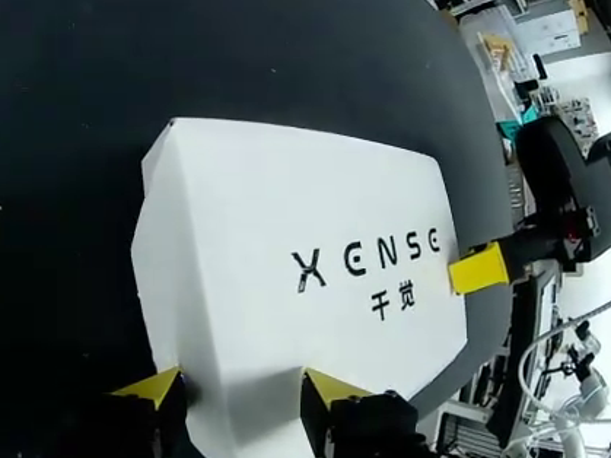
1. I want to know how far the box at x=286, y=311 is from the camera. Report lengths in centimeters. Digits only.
10.8
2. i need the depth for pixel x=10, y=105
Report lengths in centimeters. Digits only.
8.2
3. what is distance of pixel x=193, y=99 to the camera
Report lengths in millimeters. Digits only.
142
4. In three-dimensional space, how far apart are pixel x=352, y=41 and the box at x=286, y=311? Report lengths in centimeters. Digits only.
24.6
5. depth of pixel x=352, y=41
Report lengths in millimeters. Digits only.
241
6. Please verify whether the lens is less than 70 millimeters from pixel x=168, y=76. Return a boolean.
false
